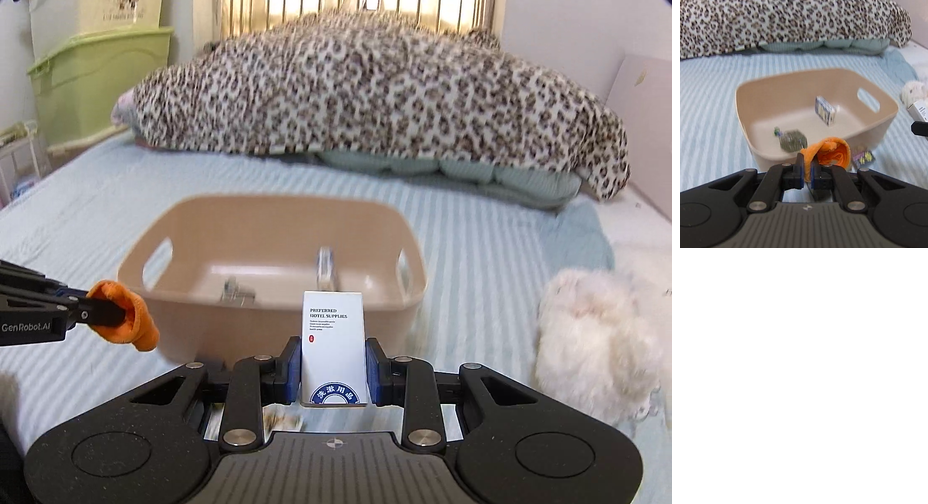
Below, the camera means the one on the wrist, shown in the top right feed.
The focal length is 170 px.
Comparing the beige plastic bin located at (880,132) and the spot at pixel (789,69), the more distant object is the spot at pixel (789,69).
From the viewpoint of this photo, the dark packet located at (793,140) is 32.6 centimetres away.
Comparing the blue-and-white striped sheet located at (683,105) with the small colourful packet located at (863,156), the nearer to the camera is the small colourful packet.
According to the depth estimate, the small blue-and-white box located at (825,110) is 38.6 centimetres from the camera.
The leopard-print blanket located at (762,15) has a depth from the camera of 52.7 centimetres.
